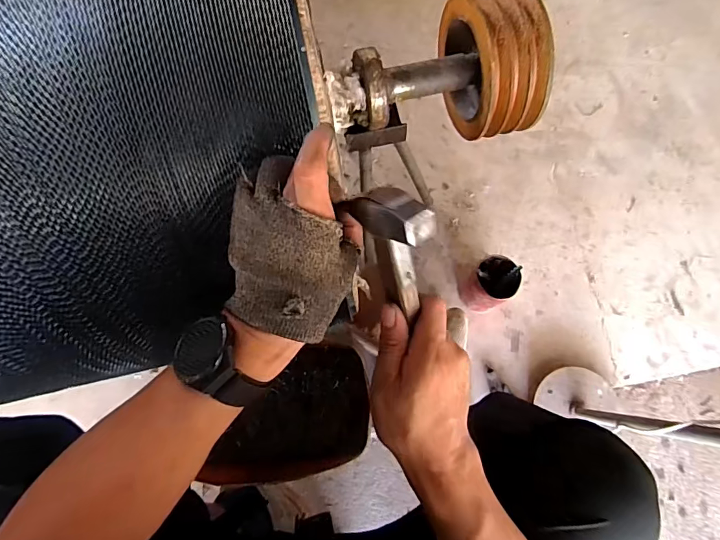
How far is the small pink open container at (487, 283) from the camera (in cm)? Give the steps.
Edge pixels: (462, 283), (522, 283)
Physical span ≈ 11.8 cm
Span in pixels = 522 − 462 = 60 px
Focal length ≈ 450 px
Depth = focal length × physical span ÷ span in pixels = 450 × 11.8 ÷ 60 = 88.5 cm
